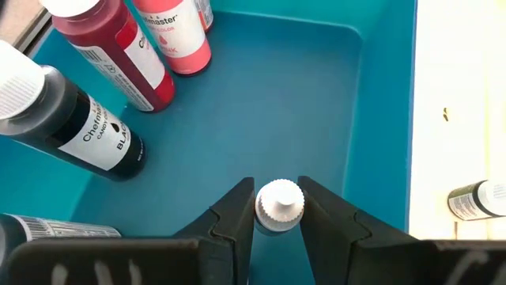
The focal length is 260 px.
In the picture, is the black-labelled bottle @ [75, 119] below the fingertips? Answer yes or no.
No.

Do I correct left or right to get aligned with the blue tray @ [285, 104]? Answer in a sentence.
Relative to the end effector, the blue tray @ [285, 104] falls on the right.

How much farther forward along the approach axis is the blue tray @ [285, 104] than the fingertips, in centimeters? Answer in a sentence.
The axial distance from the jaws to the blue tray @ [285, 104] is 8.9 centimeters.

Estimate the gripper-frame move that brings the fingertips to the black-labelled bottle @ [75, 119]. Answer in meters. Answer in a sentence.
The TCP reaches the black-labelled bottle @ [75, 119] after a tool-frame translation of 0.092 meters left, 0.027 meters up and 0.016 meters forward.

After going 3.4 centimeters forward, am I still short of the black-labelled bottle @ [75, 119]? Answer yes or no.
no

